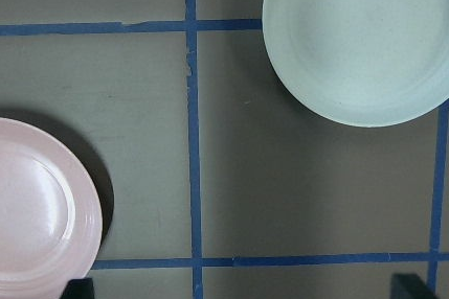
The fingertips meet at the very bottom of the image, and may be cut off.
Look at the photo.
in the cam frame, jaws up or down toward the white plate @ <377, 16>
up
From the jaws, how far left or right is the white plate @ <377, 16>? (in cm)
right 14.7
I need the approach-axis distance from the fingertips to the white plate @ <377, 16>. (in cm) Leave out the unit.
30.2
